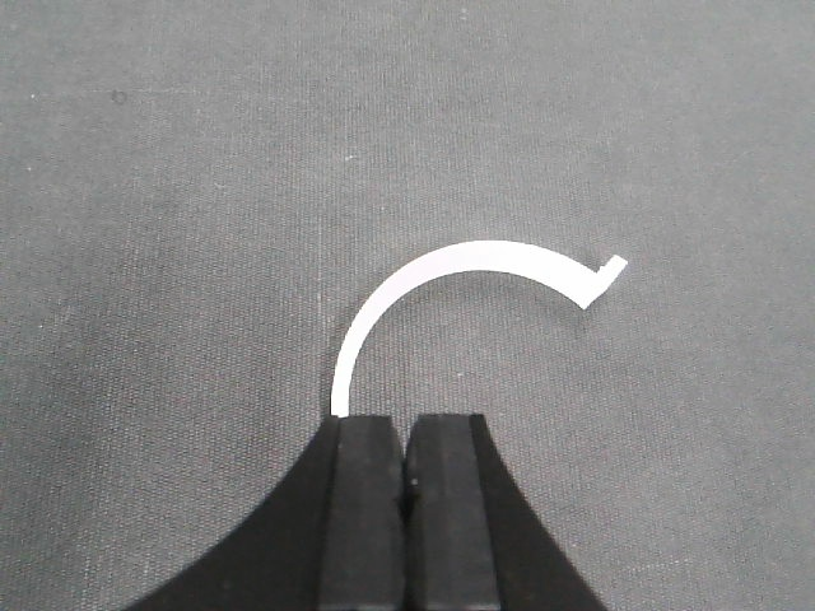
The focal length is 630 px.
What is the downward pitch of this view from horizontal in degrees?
around 72 deg
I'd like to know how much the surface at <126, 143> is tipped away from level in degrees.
around 0 deg
